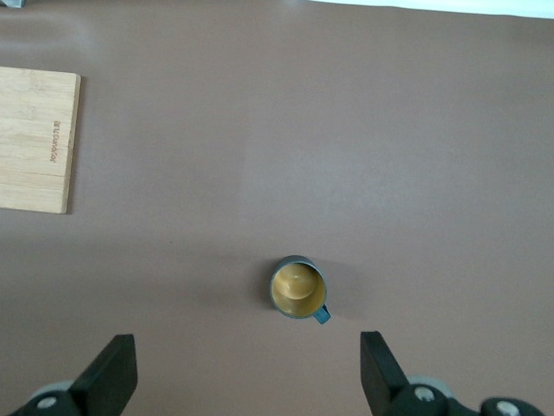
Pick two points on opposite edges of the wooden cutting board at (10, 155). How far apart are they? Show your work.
Actual size ~ 23.8 cm
Opposite edges: (6, 208), (19, 68)
Size in the image = sqrt((19 - 6)**2 + (208 - 68)**2) = 141 px
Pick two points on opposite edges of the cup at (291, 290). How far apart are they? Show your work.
Actual size ~ 9.2 cm
Opposite edges: (270, 290), (326, 290)
Size in the image = 326 - 270 = 56 px
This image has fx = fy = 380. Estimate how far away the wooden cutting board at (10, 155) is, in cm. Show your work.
Depth = focal length * actual size / size in the image = 380 * 23.8 / 141 = 64.1 cm
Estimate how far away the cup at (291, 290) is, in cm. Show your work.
Depth = focal length * actual size / size in the image = 380 * 9.2 / 56 = 62.4 cm
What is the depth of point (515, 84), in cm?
63.7
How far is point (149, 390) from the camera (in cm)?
64.0
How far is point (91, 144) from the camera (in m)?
0.655
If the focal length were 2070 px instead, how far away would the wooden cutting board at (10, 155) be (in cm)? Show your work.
Depth = focal length * actual size / size in the image = 2070 * 23.8 / 141 = 349.4 cm
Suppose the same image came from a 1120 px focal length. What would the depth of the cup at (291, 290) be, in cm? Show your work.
Depth = focal length * actual size / size in the image = 1120 * 9.2 / 56 = 184.0 cm
